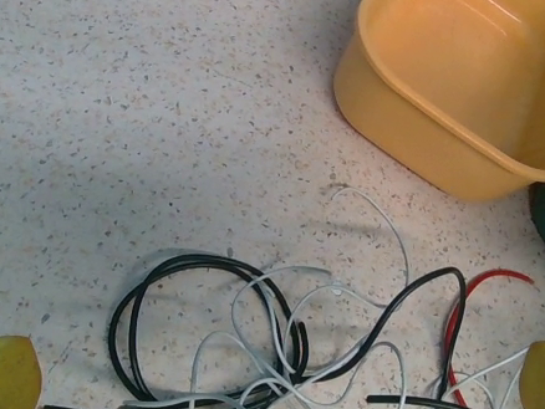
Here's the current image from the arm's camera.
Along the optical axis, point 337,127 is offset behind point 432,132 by 4.7 cm.
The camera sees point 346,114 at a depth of 31.4 cm.
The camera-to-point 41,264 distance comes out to 23.2 cm.
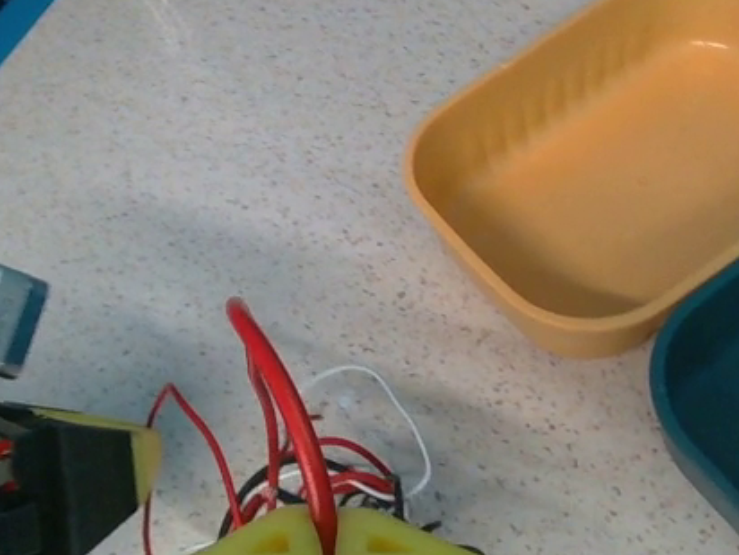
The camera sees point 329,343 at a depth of 40.9 cm.
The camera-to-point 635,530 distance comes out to 32.7 cm.
